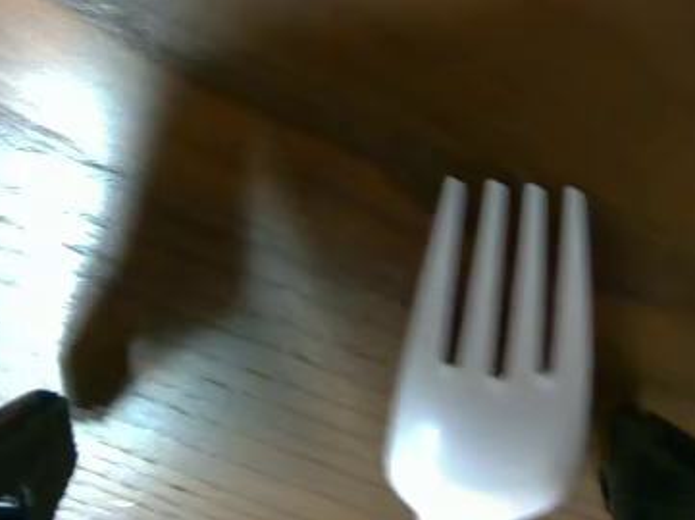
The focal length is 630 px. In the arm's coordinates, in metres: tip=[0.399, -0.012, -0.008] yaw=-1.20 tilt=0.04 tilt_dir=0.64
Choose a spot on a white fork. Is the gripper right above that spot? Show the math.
White fork: pixel (486, 434)
Where the gripper would land: (332, 428)
Offset right in the image ≈ 0.021 m
Offset up in the image ≈ 0.011 m
Image right, in the arm's axes = (cos(yaw), sin(yaw)) = (cos(-1.20), sin(-1.20)) = (0.362, -0.932)
Image up, in the arm's axes = (-sin(yaw), cos(yaw)) = (0.932, 0.362)
Move = offset right × image right + offset up × image up = 0.021 × (0.362, -0.932) + 0.011 × (0.932, 0.362) = (0.018, -0.016) m
New position = tip + move = (0.399, -0.012) + (0.018, -0.016) = (0.417, -0.028) m
Distance to move = √(0.018² + (-0.016)²) = 0.024 m
Lined up (within 0.02 m)? 0.024 ≥ 0.02, so no
